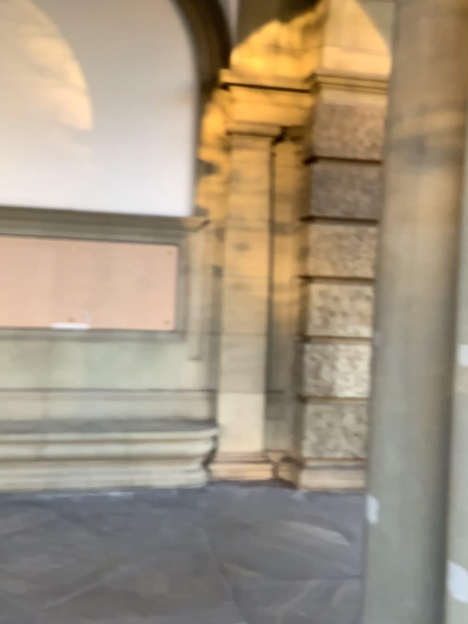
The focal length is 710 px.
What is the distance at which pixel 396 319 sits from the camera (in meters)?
2.74

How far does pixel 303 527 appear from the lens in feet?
16.5

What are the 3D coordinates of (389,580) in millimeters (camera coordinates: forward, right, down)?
(2764, 591, 1017)

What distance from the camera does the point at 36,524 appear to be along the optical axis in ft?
15.9

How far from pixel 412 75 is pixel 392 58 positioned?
0.55 feet

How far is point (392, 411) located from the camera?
275cm

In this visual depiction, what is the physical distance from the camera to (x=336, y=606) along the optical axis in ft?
12.4

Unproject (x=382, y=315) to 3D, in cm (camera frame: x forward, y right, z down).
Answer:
(279, 58, 2)

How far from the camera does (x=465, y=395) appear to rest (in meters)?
2.14

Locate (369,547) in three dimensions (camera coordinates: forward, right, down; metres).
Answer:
(2.81, 0.53, 0.91)

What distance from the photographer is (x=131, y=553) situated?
4.39 meters

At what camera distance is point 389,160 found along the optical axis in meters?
2.78

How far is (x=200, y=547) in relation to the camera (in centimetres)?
454
